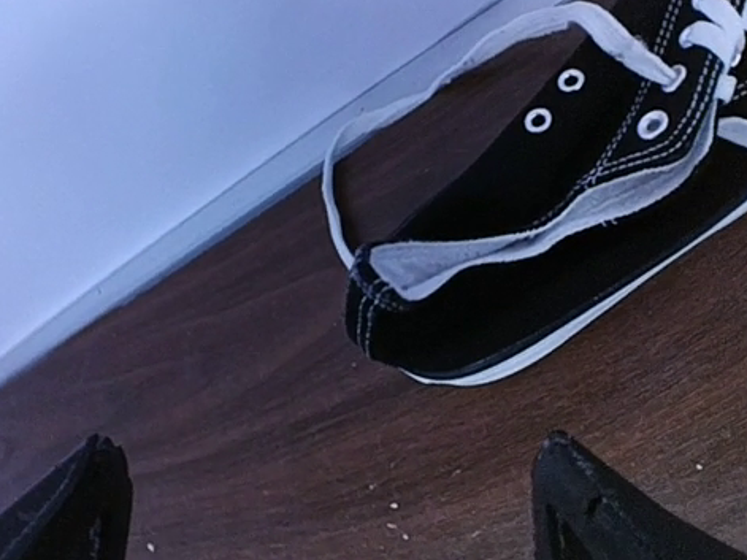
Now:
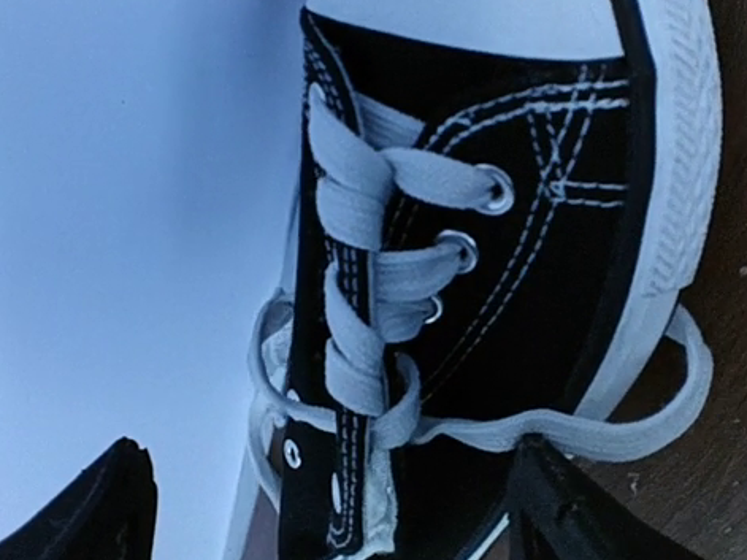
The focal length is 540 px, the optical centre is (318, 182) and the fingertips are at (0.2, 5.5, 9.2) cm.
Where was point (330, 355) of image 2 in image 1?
[706, 24]
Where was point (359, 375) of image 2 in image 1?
[727, 40]
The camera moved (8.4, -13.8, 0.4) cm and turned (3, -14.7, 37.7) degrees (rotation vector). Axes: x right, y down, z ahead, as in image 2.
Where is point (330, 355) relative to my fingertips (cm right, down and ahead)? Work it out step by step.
Same point in image 1: (706, 24)
Lens distortion: too large to triangulate
Depth ≈ 9.2 cm
Right of the camera = (x − centre x) × depth ÷ focal length = (330 − 318) × 9.2 ÷ 540 = 0.2 cm
Down from the camera = (y − centre y) × depth ÷ focal length = (355 − 182) × 9.2 ÷ 540 = 2.9 cm
From the fingertips = (right, down, depth) − fingertips = (0.2, 2.9, 9.2) − (0.2, 5.5, 9.2) = (0.0, -2.6, 0.0) cm
Would closing now pinch that exact spot? no
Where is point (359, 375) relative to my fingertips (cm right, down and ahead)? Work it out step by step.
Same point in image 1: (727, 40)
Lens distortion: too large to triangulate
Depth ≈ 8.9 cm
Right of the camera = (x − centre x) × depth ÷ focal length = (359 − 318) × 8.9 ÷ 540 = 0.7 cm
Down from the camera = (y − centre y) × depth ÷ focal length = (375 − 182) × 8.9 ÷ 540 = 3.2 cm
From the fingertips = (right, down, depth) − fingertips = (0.7, 3.2, 8.9) − (0.2, 5.5, 9.2) = (0.5, -2.3, -0.3) cm
Would closing now pinch that exact spot? no
